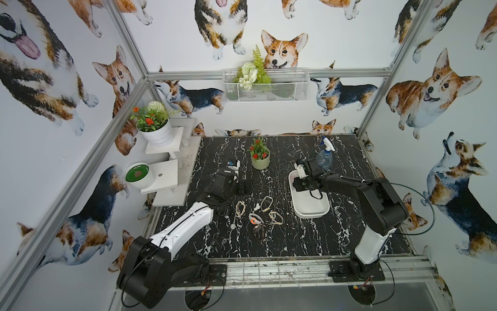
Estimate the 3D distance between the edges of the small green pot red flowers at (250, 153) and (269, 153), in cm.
10.3
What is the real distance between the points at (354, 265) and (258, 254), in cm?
36.1
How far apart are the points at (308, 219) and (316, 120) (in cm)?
61.2
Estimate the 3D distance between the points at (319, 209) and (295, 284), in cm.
33.2
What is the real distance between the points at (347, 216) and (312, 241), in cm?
21.3
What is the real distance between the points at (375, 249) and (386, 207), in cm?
17.1
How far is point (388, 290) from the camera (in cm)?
72.2
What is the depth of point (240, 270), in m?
0.77
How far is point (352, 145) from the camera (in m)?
1.20
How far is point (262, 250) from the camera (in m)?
0.82
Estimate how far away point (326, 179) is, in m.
0.69
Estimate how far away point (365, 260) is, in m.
0.64
